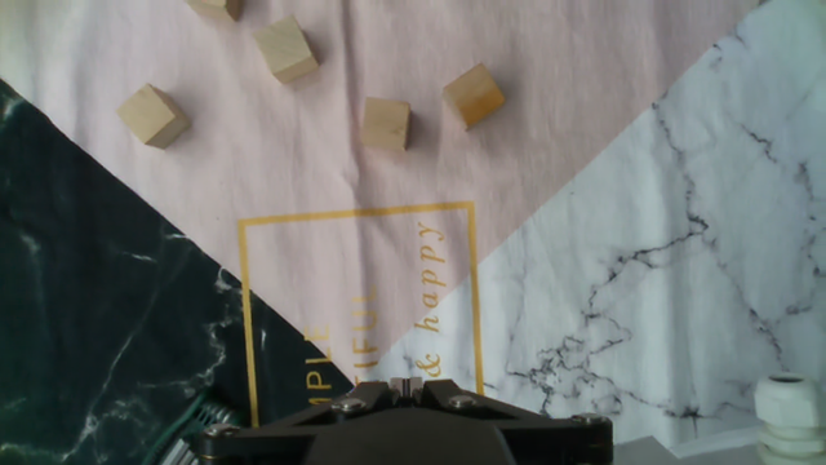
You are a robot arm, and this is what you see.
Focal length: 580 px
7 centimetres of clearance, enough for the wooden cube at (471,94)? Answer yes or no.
Yes
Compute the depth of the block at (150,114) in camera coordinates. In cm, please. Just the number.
39.1
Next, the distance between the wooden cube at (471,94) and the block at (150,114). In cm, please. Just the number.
21.6
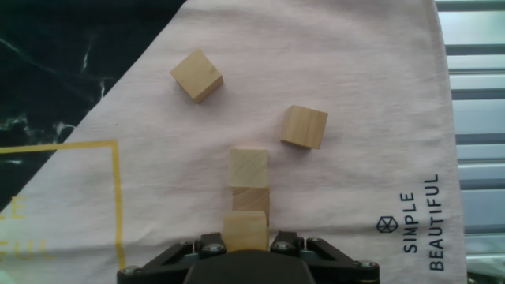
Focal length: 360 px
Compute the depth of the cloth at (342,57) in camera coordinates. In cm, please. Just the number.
31.2
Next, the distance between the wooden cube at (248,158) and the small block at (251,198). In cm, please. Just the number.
3.1
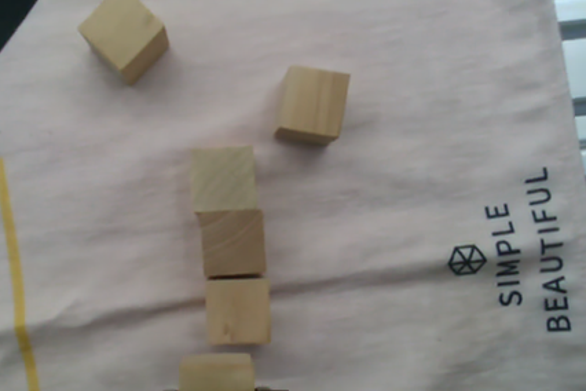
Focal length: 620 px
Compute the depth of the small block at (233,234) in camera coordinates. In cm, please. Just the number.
29.0
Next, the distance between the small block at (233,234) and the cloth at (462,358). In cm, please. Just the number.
13.5
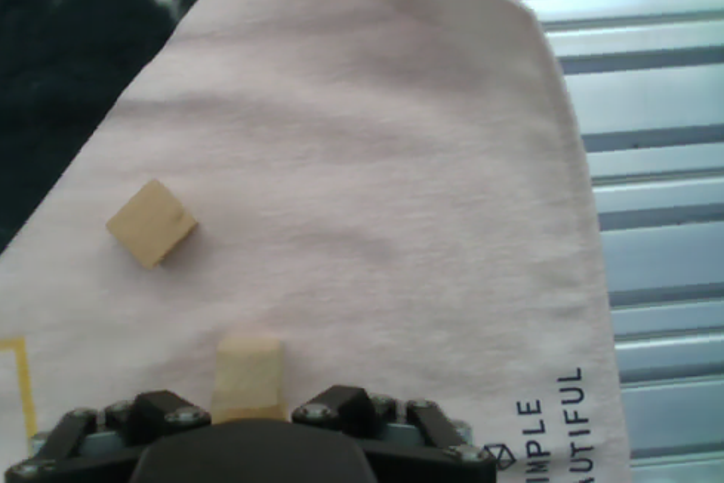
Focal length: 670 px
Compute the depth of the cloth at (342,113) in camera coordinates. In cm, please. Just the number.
33.4
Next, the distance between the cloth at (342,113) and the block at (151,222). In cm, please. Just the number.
10.9
